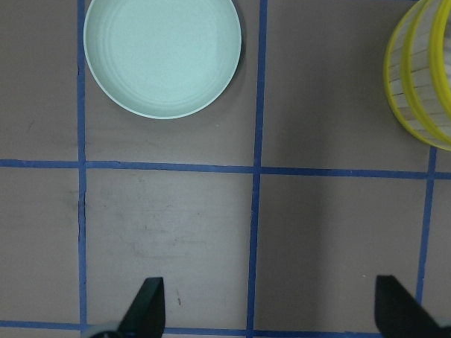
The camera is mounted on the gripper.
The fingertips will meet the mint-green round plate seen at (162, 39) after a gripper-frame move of 115 millimeters left, 185 millimeters up and 316 millimeters forward.
